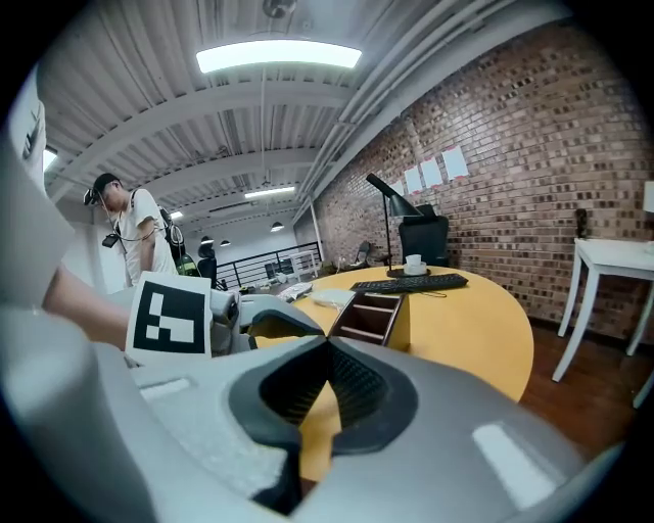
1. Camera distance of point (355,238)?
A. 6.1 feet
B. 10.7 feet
B. 10.7 feet
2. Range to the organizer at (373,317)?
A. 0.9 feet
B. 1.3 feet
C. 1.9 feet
A. 0.9 feet
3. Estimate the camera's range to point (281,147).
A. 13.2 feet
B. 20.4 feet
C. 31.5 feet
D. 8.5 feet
D. 8.5 feet
